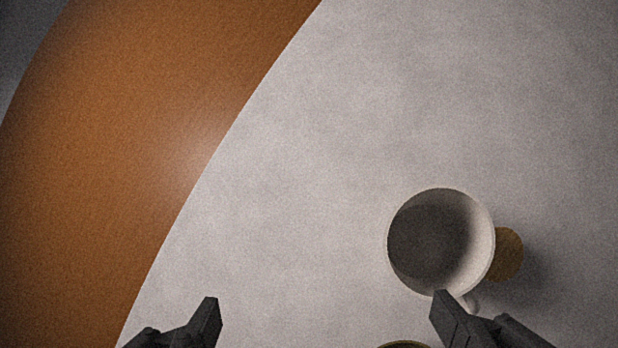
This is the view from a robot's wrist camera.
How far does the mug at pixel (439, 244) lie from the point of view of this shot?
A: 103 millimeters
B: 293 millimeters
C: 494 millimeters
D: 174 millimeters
B
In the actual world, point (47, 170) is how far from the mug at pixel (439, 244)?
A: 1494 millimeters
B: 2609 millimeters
B
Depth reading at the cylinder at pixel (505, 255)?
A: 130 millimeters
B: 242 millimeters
B
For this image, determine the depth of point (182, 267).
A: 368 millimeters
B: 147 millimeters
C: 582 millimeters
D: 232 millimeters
A
